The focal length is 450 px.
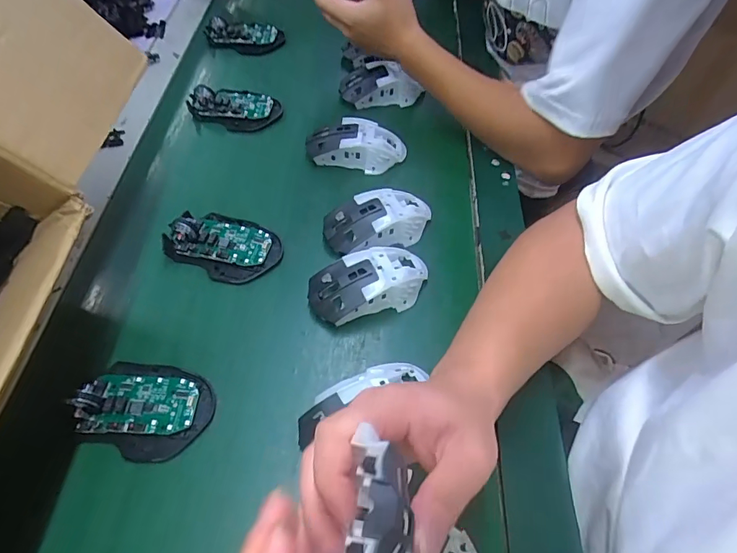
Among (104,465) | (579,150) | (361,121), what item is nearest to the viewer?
(104,465)

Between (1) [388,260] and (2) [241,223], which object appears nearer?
(1) [388,260]

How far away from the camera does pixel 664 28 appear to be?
40.6 centimetres

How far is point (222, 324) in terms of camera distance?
1.344ft

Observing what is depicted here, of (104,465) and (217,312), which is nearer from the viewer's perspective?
(104,465)

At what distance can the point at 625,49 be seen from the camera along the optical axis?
40.9cm

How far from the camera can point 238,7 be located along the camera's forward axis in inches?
29.78

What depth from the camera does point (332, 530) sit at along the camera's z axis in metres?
0.222

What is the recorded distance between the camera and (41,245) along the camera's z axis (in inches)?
12.73

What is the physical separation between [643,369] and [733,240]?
16.5cm

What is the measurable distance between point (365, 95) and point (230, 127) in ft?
0.572

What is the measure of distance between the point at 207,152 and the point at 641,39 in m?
0.489

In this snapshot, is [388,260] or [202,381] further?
[388,260]

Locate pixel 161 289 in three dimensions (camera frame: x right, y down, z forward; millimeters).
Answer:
(-201, 13, 433)

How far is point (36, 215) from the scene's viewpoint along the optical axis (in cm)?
34.4

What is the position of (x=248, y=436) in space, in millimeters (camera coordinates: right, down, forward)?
(-96, 126, 355)

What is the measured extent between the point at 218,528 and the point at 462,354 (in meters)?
0.217

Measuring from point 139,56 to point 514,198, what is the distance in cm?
40.5

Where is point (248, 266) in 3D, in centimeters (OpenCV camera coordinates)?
(-12.0, -1.0, 44.4)

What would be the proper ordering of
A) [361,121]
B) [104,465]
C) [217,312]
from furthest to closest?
[361,121], [217,312], [104,465]

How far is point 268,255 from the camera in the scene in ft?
1.474

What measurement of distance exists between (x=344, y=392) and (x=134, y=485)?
17.1 centimetres

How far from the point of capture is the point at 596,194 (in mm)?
369
